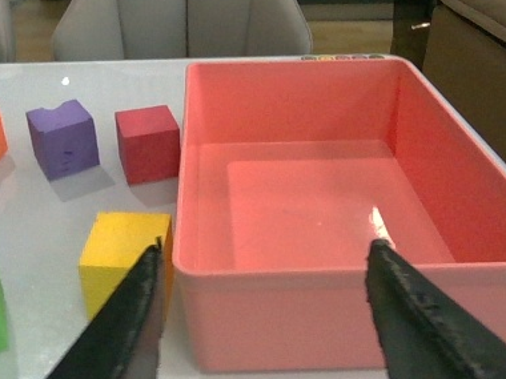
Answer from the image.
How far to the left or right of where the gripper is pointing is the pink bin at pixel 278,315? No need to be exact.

0.04 m to the right to line up with the pink bin at pixel 278,315.

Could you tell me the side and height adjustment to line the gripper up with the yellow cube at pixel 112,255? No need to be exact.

Translate 0.07 m to the left and 0.20 m down.

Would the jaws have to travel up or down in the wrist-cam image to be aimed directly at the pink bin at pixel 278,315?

Direction: down.

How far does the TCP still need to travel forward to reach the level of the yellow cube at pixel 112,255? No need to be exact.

0.21 m more.

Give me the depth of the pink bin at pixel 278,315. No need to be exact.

Maybe 0.33 m.

